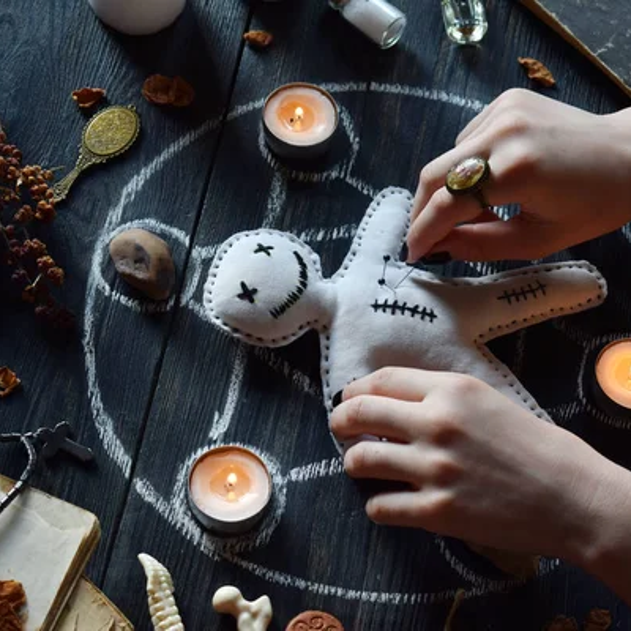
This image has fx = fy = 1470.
the voodoo doll located at 387,302 actual length: 183 millimeters
true width of the voodoo doll located at 387,302: 109 millimeters
object width the lit candle located at 229,489: 40 millimeters
measured distance the lit candle located at 229,489 to the voodoo doll located at 387,302: 114 millimeters
